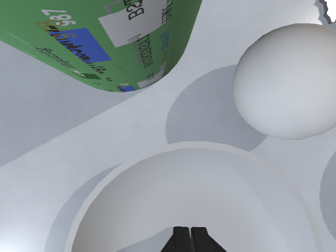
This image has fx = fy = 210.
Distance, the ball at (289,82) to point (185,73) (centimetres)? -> 5.5 cm
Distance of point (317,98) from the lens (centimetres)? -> 7.1 cm
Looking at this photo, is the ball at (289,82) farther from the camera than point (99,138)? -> no
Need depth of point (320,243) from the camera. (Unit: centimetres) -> 9.7 cm
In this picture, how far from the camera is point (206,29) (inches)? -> 4.5 in
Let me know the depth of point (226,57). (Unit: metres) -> 0.116 m
